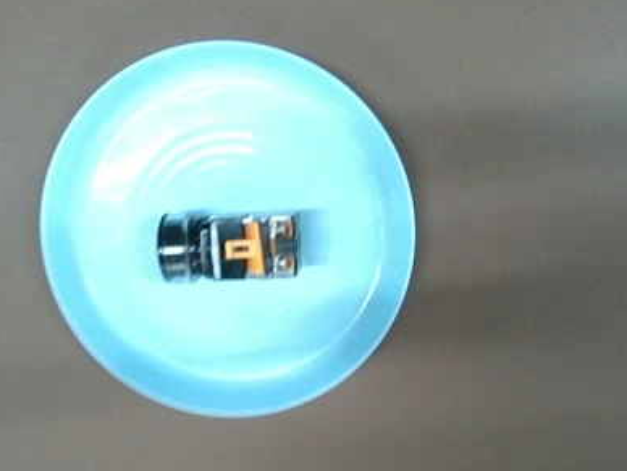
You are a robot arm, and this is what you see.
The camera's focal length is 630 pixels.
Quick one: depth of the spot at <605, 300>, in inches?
12.8 inches
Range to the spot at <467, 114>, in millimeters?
316 millimeters
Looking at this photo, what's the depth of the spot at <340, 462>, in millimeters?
340 millimeters
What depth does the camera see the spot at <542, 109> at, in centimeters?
31.5 centimeters
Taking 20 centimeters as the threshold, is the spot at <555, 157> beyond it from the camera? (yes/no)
yes
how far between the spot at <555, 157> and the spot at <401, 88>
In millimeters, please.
84 millimeters
